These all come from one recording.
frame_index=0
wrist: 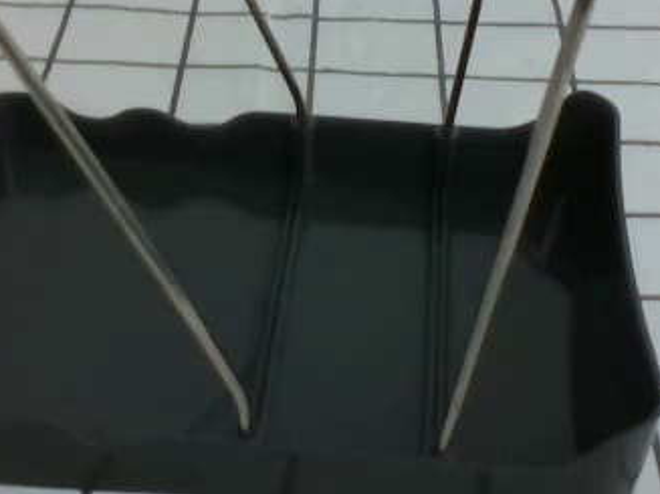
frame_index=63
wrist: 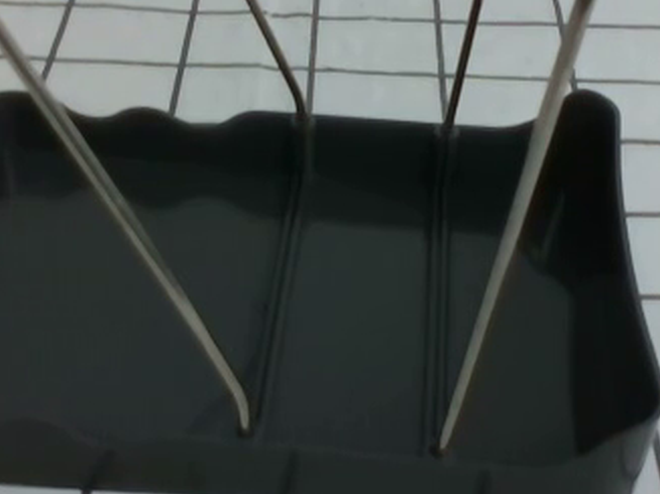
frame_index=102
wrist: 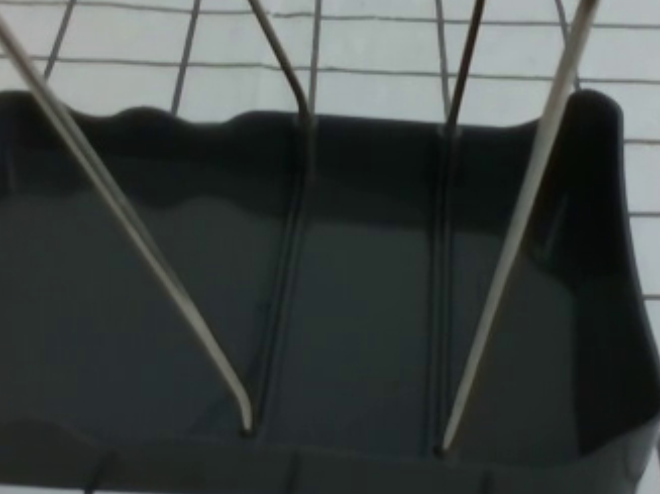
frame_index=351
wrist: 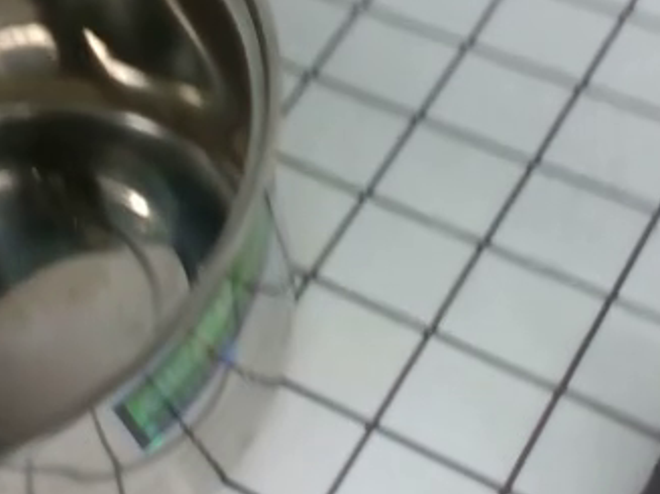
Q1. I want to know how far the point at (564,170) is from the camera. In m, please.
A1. 0.444 m

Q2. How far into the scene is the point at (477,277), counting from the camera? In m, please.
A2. 0.425 m

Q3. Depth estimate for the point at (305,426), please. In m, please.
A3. 0.400 m

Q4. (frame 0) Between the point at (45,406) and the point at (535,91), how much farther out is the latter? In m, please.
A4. 0.132 m

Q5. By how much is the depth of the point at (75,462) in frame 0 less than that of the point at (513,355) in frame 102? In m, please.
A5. 0.048 m

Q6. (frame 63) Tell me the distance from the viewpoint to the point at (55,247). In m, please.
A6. 0.375 m

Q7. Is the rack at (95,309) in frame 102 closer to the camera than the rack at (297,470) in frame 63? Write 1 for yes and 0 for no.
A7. 0

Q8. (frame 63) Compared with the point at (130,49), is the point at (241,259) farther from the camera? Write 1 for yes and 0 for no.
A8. 0

